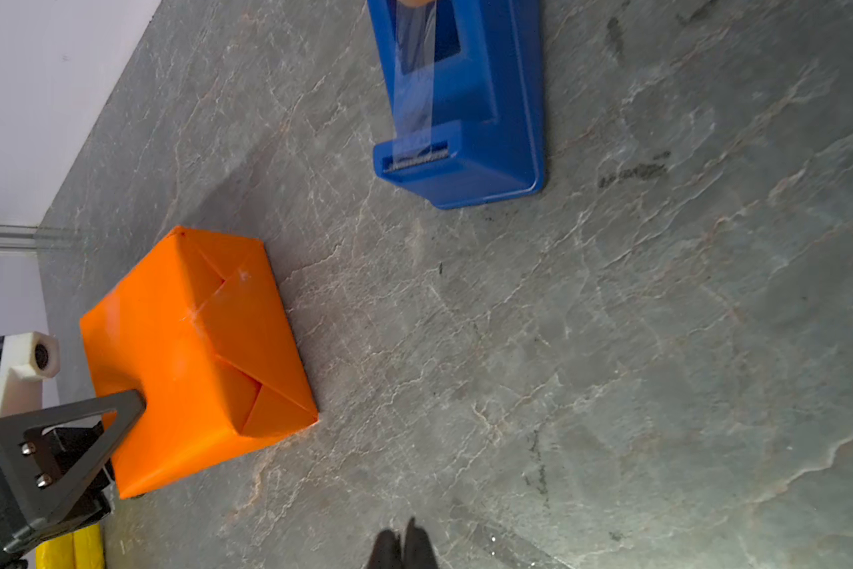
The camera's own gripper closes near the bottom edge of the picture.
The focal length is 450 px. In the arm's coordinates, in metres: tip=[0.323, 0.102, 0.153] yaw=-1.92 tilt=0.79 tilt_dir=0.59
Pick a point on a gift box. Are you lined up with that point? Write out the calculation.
Gift box: at (185, 336)
Spot straight below the gripper: (592, 406)
Offset right in the picture ≈ -0.226 m
Offset up in the picture ≈ 0.021 m
Picture right, in the arm's axes = (cos(yaw), sin(yaw)) = (cos(-1.92), sin(-1.92)) = (-0.342, -0.940)
Picture up, in the arm's axes = (-sin(yaw), cos(yaw)) = (0.940, -0.342)
Move = offset right × picture right + offset up × picture up = -0.226 × (-0.342, -0.940) + 0.021 × (0.940, -0.342) = (0.097, 0.205) m
Target = tip + move = (0.323, 0.102) + (0.097, 0.205) = (0.420, 0.307) m
Length of the move = √(0.097² + 0.205²) = 0.227 m
Lined up (within 0.02 m)? 0.227 ≥ 0.02, so no
